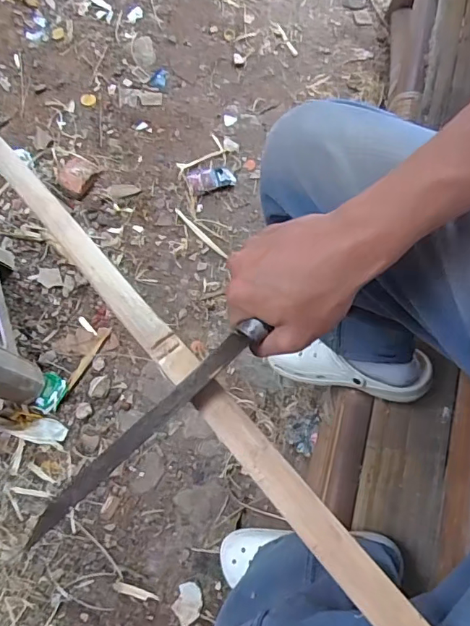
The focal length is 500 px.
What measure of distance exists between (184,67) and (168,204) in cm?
38.4

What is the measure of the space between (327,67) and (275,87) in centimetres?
14.7

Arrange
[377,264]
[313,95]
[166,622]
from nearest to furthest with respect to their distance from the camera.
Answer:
[377,264] → [166,622] → [313,95]

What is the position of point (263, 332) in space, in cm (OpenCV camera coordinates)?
(2.0, 1.3, 34.3)

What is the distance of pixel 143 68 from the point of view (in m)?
1.270

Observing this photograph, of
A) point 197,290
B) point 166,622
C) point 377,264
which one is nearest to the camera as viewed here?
point 377,264

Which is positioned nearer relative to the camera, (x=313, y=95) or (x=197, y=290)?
(x=197, y=290)

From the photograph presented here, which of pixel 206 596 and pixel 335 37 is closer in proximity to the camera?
pixel 206 596

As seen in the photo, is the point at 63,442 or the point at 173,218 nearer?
the point at 63,442

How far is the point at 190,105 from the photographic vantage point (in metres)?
1.244

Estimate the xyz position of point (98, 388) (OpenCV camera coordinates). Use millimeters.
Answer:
(-287, 159, 1046)

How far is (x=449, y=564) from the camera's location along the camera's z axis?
15.68 inches

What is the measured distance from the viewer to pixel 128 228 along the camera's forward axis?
1160 mm

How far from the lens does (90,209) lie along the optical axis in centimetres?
116.4

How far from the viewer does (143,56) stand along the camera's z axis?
4.172 ft

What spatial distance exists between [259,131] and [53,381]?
76.3 cm

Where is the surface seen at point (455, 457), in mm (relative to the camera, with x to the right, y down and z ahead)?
(184, 121, 414)

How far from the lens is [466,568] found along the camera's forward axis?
33.9 cm

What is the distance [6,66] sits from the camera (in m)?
1.264

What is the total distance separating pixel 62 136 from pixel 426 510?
1122mm

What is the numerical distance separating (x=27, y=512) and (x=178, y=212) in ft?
2.354

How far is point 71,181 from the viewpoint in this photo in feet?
3.772

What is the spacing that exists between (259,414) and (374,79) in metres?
0.876
